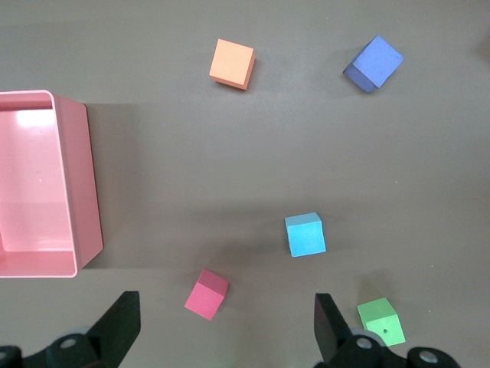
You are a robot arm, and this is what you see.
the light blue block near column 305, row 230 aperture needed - 6.2 cm
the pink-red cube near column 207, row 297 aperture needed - 5.9 cm
